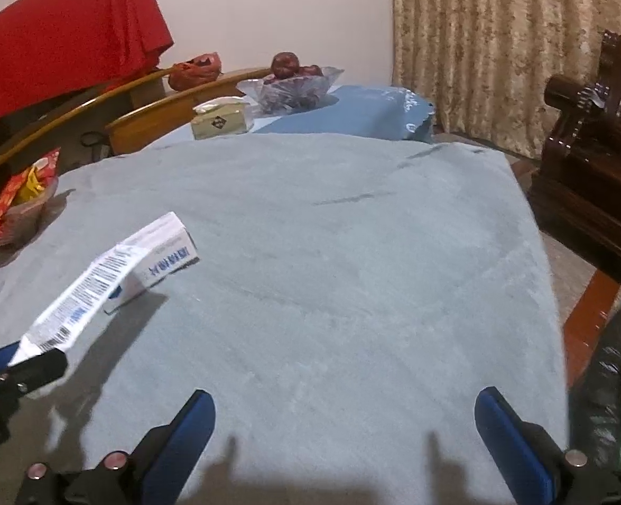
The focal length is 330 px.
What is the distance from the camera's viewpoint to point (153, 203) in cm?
42.7

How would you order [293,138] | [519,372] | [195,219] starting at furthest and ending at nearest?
[293,138], [195,219], [519,372]

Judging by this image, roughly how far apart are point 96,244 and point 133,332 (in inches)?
8.52

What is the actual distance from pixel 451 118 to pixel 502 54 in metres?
0.645

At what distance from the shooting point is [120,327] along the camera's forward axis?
0.239 metres

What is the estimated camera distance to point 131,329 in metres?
0.234

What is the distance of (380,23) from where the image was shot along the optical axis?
1.983 metres

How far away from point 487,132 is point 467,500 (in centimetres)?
230.0

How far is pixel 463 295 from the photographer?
205mm

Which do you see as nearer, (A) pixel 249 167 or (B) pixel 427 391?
(B) pixel 427 391

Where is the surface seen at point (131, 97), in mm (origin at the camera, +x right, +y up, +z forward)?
(-761, 676, 1106)

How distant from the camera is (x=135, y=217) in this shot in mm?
406

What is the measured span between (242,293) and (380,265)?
109 mm

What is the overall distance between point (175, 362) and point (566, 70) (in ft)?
7.107

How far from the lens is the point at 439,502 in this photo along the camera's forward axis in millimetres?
106

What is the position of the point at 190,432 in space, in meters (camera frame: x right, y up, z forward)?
(-0.040, -0.055, 0.087)

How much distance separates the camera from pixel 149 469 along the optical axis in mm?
61

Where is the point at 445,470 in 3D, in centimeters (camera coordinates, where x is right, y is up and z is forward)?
(6.2, -10.1, 11.7)

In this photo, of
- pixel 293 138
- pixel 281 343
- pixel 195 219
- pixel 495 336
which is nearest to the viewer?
pixel 495 336

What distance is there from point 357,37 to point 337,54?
221mm

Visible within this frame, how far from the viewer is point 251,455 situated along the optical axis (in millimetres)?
144

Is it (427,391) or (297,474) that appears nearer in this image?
(297,474)

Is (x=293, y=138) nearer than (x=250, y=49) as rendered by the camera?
Yes
